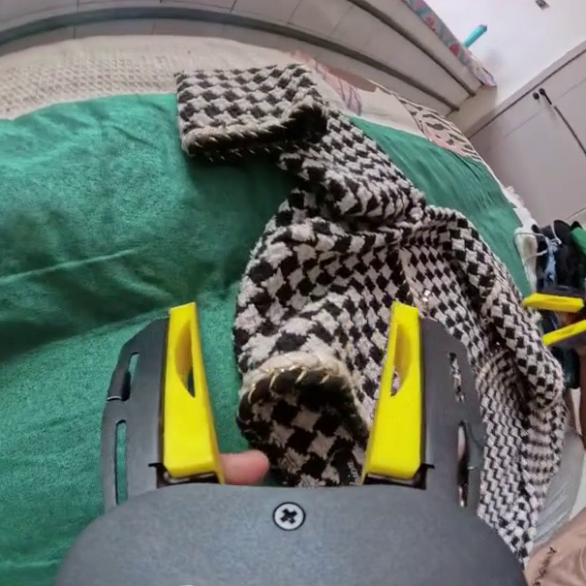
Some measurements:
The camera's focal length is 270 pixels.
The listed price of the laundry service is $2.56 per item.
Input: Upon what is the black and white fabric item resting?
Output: The black and white fabric item is resting on a green cloth.
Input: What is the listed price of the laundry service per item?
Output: The listed price of the laundry service is $2.56 per item.
Input: Need depth of the point at (266, 291) from the camera. I need it in centimetres. A rough figure will do. Say it as you would aloud.
Output: Twenty-one centimetres
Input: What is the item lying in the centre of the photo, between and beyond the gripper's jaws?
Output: A patterned garment
Input: Depth of the point located at (372, 241) from the viewer? I need it in centimetres. A rough figure will do. Say it as you would aloud.
Output: Twenty-six centimetres
Input: Tell me the distance from the camera to the point at (107, 378). I need it in centimetres. A rough figure will do. Say it as you would aloud.
Output: Fifteen centimetres
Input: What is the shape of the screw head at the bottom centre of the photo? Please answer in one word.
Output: Round
